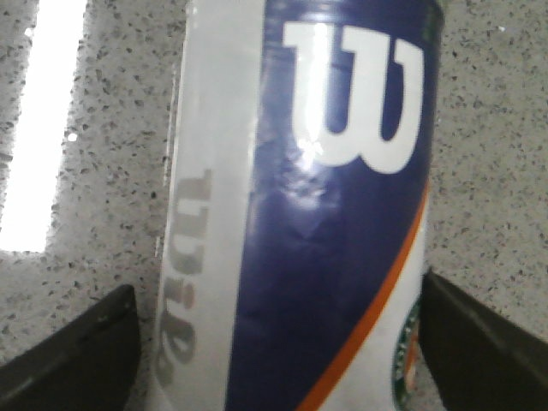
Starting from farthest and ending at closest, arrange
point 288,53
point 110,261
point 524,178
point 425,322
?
point 524,178
point 110,261
point 425,322
point 288,53

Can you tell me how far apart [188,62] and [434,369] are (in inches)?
3.72

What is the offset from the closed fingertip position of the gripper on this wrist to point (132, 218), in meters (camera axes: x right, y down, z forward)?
(-0.051, -0.024, 0.029)

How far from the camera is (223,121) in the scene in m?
0.081

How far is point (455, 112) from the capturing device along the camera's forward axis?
0.612 ft

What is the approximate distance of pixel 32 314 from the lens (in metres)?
0.136

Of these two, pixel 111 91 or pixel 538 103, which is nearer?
pixel 111 91

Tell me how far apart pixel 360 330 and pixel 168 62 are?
0.113 meters

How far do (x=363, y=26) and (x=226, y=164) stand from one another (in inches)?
1.43

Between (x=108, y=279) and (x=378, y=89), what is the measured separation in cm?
10.9

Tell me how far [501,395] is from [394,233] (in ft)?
0.114

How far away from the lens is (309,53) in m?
0.078

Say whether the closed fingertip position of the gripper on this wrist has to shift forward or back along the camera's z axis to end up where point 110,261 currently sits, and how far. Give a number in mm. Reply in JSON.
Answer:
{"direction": "forward", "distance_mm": 27}

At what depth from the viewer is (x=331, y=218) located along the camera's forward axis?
79 mm

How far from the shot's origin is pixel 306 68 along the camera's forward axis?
78 mm

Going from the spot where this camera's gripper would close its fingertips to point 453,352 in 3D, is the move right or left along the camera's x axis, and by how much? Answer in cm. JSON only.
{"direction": "right", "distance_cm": 3.9}

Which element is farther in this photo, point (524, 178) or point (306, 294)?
point (524, 178)

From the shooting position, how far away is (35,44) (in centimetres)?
13.7

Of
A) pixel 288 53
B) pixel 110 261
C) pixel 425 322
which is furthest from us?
pixel 110 261

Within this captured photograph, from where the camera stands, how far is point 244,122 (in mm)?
79

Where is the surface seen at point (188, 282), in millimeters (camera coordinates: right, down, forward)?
(-16, 17, 84)

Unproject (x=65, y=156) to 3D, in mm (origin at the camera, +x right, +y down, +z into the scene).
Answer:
(-67, -13, 139)

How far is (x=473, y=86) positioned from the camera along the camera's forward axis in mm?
190

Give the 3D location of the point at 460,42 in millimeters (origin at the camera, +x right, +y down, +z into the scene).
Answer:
(83, -68, 188)

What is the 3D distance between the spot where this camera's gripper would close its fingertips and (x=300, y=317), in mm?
39

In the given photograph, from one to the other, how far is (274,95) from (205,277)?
1.46 inches

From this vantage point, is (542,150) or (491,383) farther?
(542,150)
